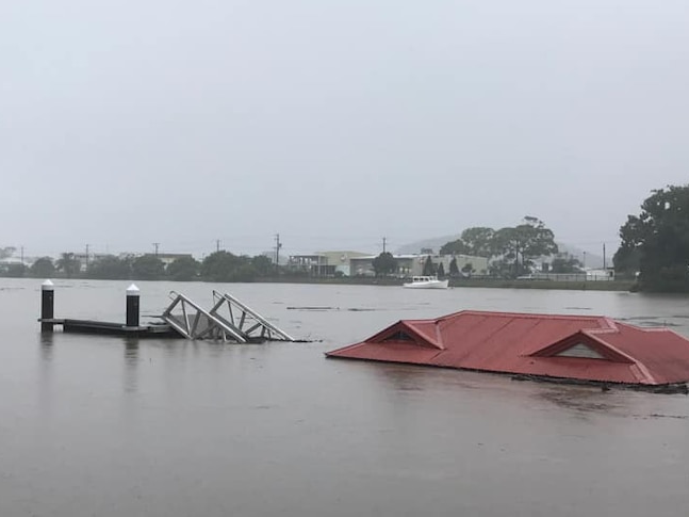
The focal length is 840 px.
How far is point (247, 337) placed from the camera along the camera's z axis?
70.2 ft

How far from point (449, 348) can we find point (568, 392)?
3.82 meters

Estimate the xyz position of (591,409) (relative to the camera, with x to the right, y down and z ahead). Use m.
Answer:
(3.03, 1.86, 10.44)

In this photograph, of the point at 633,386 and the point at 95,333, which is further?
the point at 95,333

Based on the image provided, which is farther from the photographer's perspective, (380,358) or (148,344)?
(148,344)

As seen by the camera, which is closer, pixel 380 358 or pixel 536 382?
pixel 536 382

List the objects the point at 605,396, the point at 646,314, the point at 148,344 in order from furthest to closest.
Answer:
1. the point at 646,314
2. the point at 148,344
3. the point at 605,396

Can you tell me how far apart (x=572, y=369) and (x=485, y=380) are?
1.37 meters

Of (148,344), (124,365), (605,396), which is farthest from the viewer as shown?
(148,344)

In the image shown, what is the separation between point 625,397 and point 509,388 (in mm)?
1613

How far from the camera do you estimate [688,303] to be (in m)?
63.8

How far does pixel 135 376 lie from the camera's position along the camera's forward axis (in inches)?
522

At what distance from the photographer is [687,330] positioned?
3044 cm

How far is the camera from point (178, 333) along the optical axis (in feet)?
71.9

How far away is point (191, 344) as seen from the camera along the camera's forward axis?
19846 millimetres

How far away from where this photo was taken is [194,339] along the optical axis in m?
21.3

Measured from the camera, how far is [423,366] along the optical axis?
49.1 feet

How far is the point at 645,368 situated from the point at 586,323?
1996 mm

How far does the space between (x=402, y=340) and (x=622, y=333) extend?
3988 mm

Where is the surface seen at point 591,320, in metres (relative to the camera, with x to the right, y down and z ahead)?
(4.38, 1.10, 15.10)

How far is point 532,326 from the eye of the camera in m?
15.3

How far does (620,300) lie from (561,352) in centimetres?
6276

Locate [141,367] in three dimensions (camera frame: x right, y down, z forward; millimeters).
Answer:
(-3586, 1915, 14735)
